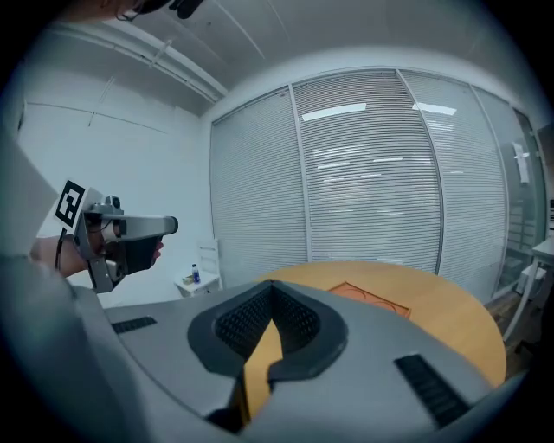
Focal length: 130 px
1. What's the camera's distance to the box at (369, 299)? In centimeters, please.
Roughly 31 cm.
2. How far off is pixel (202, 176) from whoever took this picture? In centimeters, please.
Roughly 155 cm.
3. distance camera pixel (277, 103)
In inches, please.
Roughly 43 in.
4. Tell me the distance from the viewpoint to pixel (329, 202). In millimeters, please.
Roughly 961 mm.
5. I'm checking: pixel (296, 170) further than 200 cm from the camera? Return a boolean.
False
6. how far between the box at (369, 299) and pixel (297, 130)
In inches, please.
Roughly 49 in.
